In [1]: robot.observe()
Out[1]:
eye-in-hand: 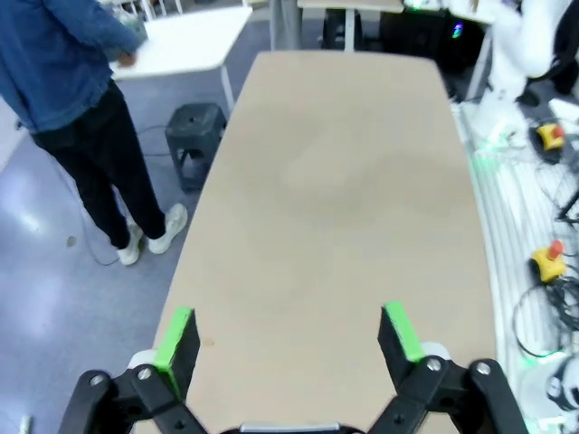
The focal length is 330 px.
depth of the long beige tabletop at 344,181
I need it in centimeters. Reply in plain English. Along the camera's viewing axis, the long beige tabletop at 344,181 is 68.4 cm out.
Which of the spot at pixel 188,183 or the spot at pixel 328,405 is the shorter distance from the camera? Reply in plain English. Comparing the spot at pixel 188,183 and the spot at pixel 328,405, the smaller distance from the camera belongs to the spot at pixel 328,405.
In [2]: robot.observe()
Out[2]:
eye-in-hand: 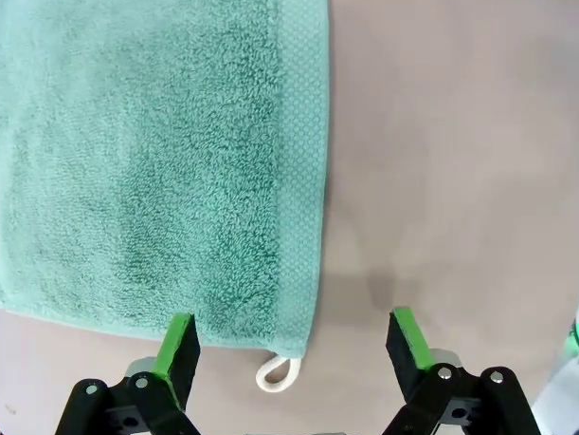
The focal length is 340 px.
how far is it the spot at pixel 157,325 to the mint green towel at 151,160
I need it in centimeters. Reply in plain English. In the real scene, the spot at pixel 157,325 and the mint green towel at 151,160 are separated by 8.7 cm, point to point.
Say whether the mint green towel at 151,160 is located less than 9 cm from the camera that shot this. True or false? False
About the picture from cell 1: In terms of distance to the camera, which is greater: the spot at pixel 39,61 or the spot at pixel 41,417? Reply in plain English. When the spot at pixel 39,61 and the spot at pixel 41,417 are compared by camera distance, the farther is the spot at pixel 41,417.
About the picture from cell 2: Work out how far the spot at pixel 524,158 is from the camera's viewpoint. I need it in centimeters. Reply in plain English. The z-distance from the camera to the spot at pixel 524,158 is 12.3 cm.
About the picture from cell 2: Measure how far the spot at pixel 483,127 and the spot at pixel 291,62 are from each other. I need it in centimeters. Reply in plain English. In the real scene, the spot at pixel 483,127 and the spot at pixel 291,62 are separated by 8.1 cm, point to point.
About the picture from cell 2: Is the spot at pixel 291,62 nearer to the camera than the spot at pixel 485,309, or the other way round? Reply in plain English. For the spot at pixel 485,309 versus the spot at pixel 291,62, closer to the camera is the spot at pixel 291,62.
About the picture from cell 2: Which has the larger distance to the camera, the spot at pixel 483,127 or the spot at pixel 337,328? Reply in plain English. Measured from the camera, the farther of the spot at pixel 483,127 and the spot at pixel 337,328 is the spot at pixel 337,328.
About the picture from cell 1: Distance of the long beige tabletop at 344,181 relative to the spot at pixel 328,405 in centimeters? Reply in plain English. distance from the spot at pixel 328,405 to the long beige tabletop at 344,181 is roughly 43.9 cm
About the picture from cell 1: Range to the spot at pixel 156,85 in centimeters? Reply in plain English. The range from the camera to the spot at pixel 156,85 is 256.5 cm.
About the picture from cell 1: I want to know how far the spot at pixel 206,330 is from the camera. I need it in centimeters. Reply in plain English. From the lens, the spot at pixel 206,330 is about 53.3 cm away.
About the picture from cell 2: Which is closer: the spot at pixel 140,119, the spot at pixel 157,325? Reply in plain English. Between the spot at pixel 140,119 and the spot at pixel 157,325, the lens is nearest to the spot at pixel 140,119.
